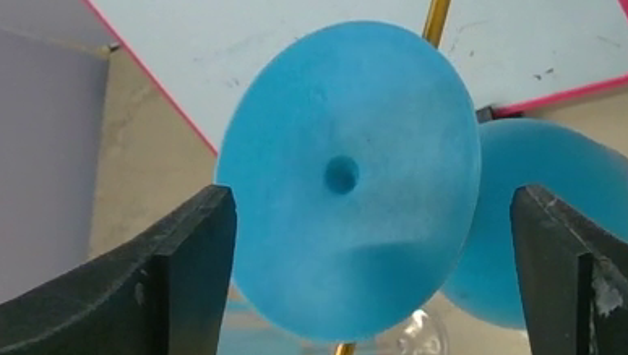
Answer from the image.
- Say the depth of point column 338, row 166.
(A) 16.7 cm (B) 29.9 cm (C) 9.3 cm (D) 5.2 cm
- A
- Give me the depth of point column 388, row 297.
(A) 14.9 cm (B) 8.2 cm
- A
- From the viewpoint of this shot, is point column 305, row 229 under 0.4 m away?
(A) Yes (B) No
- A
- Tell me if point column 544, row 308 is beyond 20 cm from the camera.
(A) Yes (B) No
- B
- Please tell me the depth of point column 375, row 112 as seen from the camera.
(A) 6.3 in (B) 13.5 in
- A
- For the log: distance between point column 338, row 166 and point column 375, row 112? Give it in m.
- 0.016 m.
